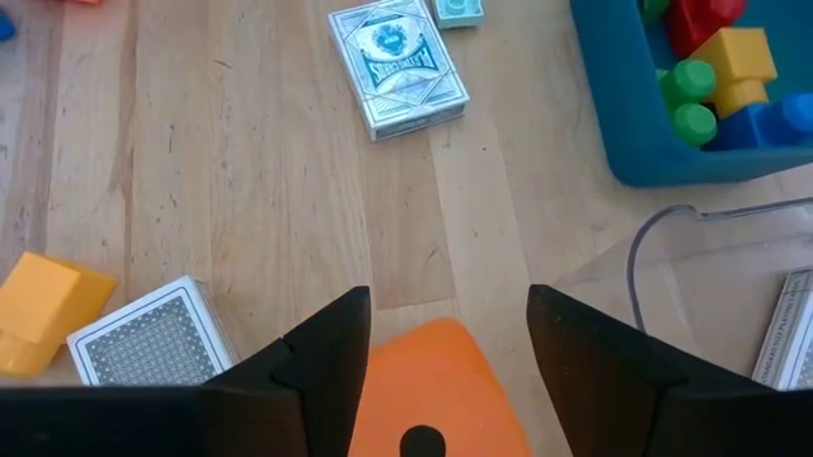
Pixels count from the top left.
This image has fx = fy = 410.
**Question:** With the white card deck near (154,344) as the goal, is the required motion of the yellow brick near (734,50) to the left or to the right in the image? Format: JSON
**Answer:** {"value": "left"}

**Question:** Down or up: in the picture, where is the white card deck compared with the yellow brick near (734,50)? Format: JSON
**Answer:** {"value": "down"}

**Question:** Is 10 centimeters of forward travel enough to carry the fingertips beyond the point where they line up with the white card deck? Format: JSON
**Answer:** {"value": true}

